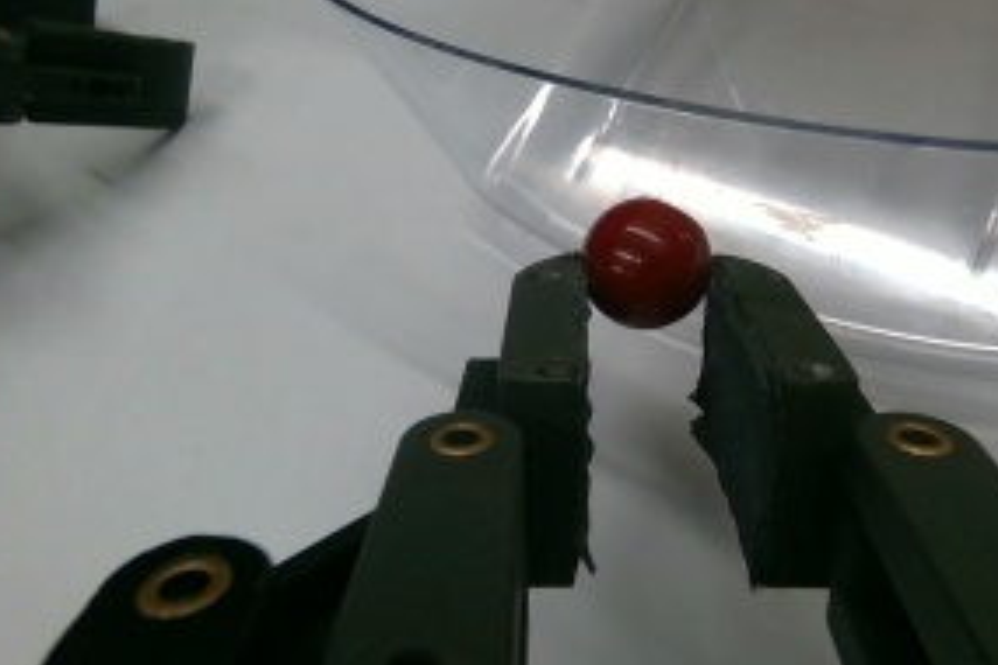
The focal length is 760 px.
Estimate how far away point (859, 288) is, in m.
0.134
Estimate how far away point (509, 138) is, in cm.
18.0
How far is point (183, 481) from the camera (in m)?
0.145
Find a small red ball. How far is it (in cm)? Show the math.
Location: (642, 264)
Opposite edges: (646, 197), (646, 327)
Span in pixels = 327 - 197 = 130 px
True span: about 1.6 cm
Depth = focal length * true span / span in pixels = 760 * 1.6 / 130 = 9.4 cm
